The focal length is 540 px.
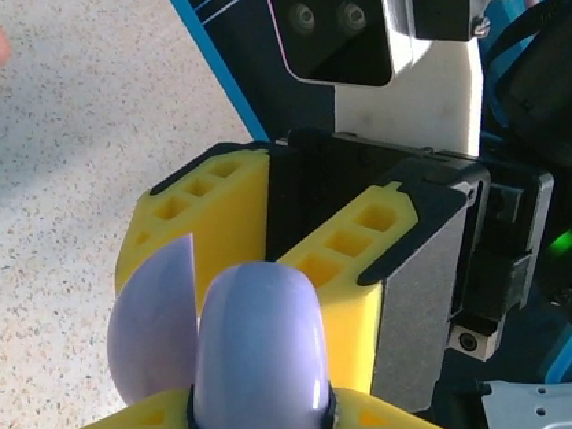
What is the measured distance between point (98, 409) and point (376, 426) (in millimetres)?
258

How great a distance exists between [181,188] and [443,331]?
8.5 centimetres

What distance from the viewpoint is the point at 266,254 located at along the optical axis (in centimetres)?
17.5

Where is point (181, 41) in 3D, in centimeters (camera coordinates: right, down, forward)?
(-11.2, -18.4, 56.8)

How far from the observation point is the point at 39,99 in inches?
13.66

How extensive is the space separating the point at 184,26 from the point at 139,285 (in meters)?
0.541

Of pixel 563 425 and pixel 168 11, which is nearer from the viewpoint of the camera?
pixel 563 425

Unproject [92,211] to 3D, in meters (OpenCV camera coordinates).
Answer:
(-0.129, -0.002, 0.349)

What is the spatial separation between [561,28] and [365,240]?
124 mm

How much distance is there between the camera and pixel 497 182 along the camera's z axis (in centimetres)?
15.7

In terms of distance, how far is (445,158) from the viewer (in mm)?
160

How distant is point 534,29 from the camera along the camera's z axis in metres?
0.204

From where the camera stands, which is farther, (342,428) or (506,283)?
(506,283)

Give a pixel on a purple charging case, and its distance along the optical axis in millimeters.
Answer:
(257, 394), 71 millimeters

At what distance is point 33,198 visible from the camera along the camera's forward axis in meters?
0.311

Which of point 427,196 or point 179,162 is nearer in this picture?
point 427,196

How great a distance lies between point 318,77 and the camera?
0.169m

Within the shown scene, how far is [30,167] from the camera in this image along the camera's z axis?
318 mm
